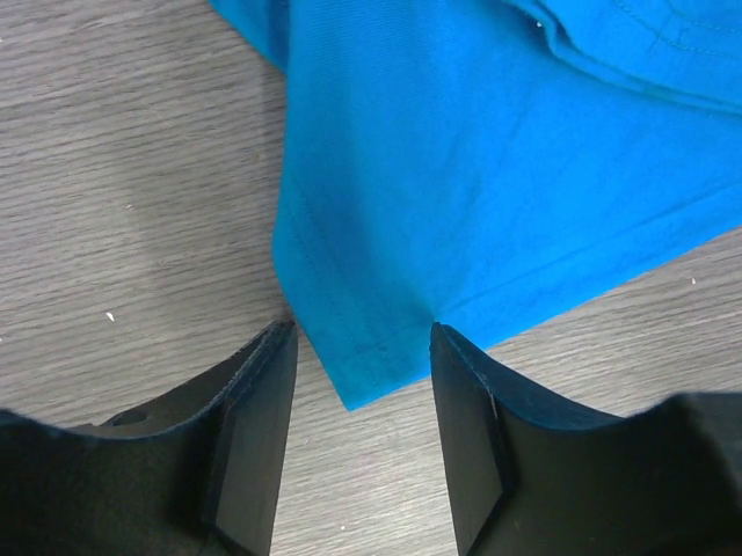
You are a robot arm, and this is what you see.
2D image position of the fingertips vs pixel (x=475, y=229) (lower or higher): Lower.
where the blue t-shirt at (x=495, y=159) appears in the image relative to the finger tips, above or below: Above.
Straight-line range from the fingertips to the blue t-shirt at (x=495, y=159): 7 cm.
